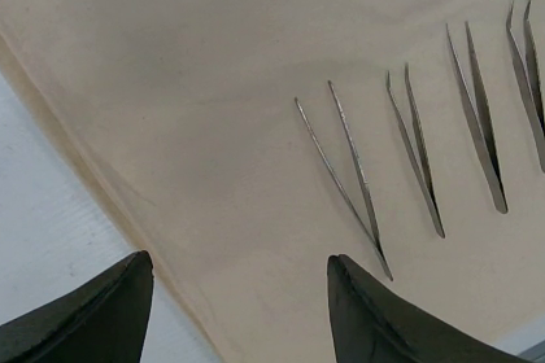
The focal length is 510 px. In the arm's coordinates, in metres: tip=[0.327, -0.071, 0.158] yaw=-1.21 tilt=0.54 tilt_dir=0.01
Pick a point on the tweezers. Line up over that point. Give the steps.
Tweezers: at (371, 232)
Where the gripper would land: (200, 141)
Gap right in the picture ~ 0.107 m
Gap up in the picture ~ -0.066 m
Picture right, in the arm's axes = (cos(yaw), sin(yaw)) = (cos(-1.21), sin(-1.21)) = (0.353, -0.936)
Picture up, in the arm's axes = (-sin(yaw), cos(yaw)) = (0.936, 0.353)
Move = gap right * picture right + gap up * picture up = 0.107 * (0.353, -0.936) + (-0.066) * (0.936, 0.353) = (-0.024, -0.123) m
Target = tip + move = (0.327, -0.071) + (-0.024, -0.123) = (0.303, -0.194) m
Length of the move = sqrt((-0.024)**2 + (-0.123)**2) = 0.125 m
Lined up to begin with (within 0.02 m)? 0.125 >= 0.02, so no
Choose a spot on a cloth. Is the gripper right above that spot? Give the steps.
Cloth: at (161, 77)
Where the gripper would land: (200, 141)
Gap right in the picture ~ -0.018 m
Gap up in the picture ~ 0.035 m
Picture right, in the arm's axes = (cos(yaw), sin(yaw)) = (cos(-1.21), sin(-1.21)) = (0.353, -0.936)
Picture up, in the arm's axes = (-sin(yaw), cos(yaw)) = (0.936, 0.353)
Move = gap right * picture right + gap up * picture up = -0.018 * (0.353, -0.936) + 0.035 * (0.936, 0.353) = (0.026, 0.029) m
Target = tip + move = (0.327, -0.071) + (0.026, 0.029) = (0.353, -0.042) m
Length of the move = sqrt(0.026**2 + 0.029**2) = 0.039 m
Lined up (within 0.02 m)? 0.039 >= 0.02, so no
